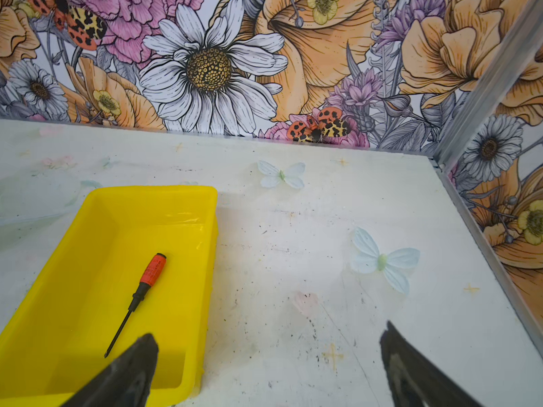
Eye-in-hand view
<question>whats the distance to the screwdriver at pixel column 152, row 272 from the gripper fingers
Measure in centimeters.</question>
<answer>~26.5 cm</answer>
<question>The yellow bin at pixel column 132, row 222: still ahead of the fingertips after they advance 20 cm in the direction they face? Reply YES or NO.</question>
<answer>YES</answer>
<question>How far do I need to slide sideways to line up with the yellow bin (centimeters)?</question>
<answer>left: 21.6 cm</answer>
